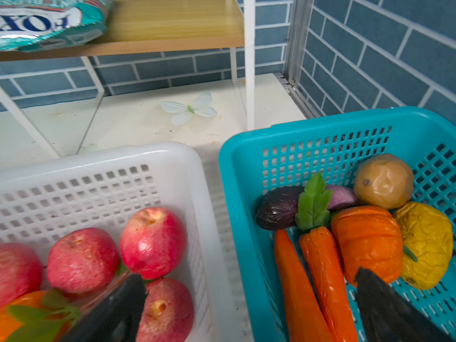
Depth aside, aligning with the teal basket at pixel <317, 123> needs a move of 8 centimeters right and 1 centimeter up.
In the photo, the white basket at pixel <67, 163> is found to the left of the gripper.
Ignoring sideways offset, the teal basket at pixel <317, 123> is ahead of the fingertips along the gripper's pointing direction by 17 centimeters.
The forward offset of the white basket at pixel <67, 163> from the gripper's fingertips along the approach axis is 12 centimeters.
